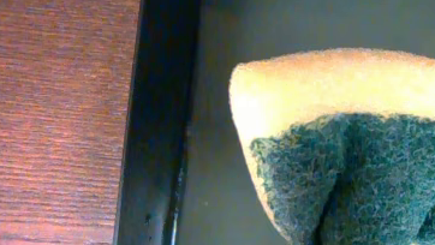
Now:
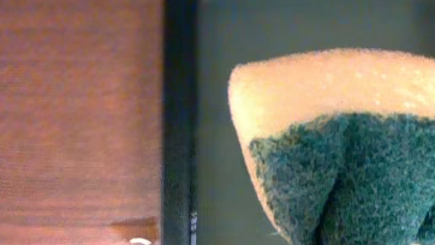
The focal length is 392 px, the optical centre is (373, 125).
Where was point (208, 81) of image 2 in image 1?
[217, 50]
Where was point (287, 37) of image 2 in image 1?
out of view
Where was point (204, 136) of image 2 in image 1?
[202, 137]
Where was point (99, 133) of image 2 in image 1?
[33, 118]
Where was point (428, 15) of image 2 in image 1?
out of view
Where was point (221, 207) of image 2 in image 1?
out of view
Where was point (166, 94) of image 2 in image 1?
[144, 58]
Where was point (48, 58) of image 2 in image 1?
out of view
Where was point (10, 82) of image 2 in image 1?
out of view
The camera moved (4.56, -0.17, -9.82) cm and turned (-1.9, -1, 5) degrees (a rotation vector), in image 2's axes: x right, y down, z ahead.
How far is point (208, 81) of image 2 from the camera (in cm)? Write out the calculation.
Same point in image 1: (217, 50)
Lens distortion: small
With the camera's turn undone = (217, 50) rotated by (1.9, 1, -5) degrees = (217, 51)
Disparity in y = 51 - 81 = -30 px
Pixels from centre = 51 - 125 = -74 px
Depth = (focal length * move down - pixels from centre * move ahead) / disparity = (392 * (-0.17) - (-74) * (-9.82)) / (-30) = (-66.64 - 726.68) / (-30) = -793.32 / (-30) = 26.4 cm
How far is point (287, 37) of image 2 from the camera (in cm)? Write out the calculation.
Same point in image 1: out of view, so can't triangulate
Depth by eye: about 26.9 cm
